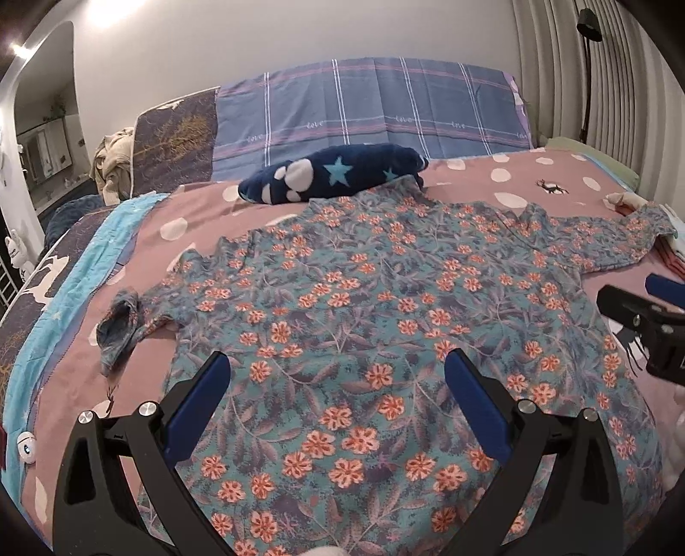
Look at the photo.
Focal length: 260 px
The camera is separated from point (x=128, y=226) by 503 millimeters.
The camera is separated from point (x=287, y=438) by 146 millimeters.
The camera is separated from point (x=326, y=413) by 157 millimeters.
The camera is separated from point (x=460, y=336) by 182 millimeters.
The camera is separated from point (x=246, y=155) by 908 millimeters.
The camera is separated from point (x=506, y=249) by 281 millimeters.
